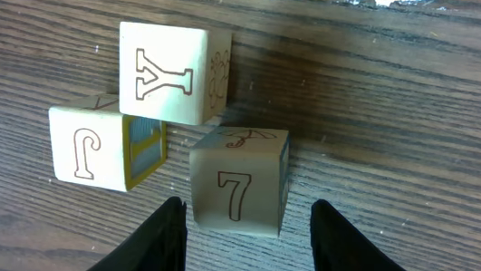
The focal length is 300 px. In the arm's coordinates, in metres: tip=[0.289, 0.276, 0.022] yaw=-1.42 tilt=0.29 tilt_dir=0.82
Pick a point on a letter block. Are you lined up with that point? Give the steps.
Letter block: pixel (178, 101)
Spot straight below the gripper: (255, 213)
Error right in the picture ≈ -0.025 m
Error up in the picture ≈ 0.036 m
Picture right, in the arm's axes = (cos(yaw), sin(yaw)) = (cos(-1.42), sin(-1.42)) = (0.150, -0.989)
Picture up, in the arm's axes = (-sin(yaw), cos(yaw)) = (0.989, 0.150)
Move = error right × picture right + error up × picture up = -0.025 × (0.150, -0.989) + 0.036 × (0.989, 0.150) = (0.032, 0.030) m
Target = tip + move = (0.289, 0.276) + (0.032, 0.030) = (0.321, 0.306) m
Length of the move = √(0.032² + 0.030²) = 0.044 m
Lined up (within 0.02 m)? 0.044 ≥ 0.02, so no
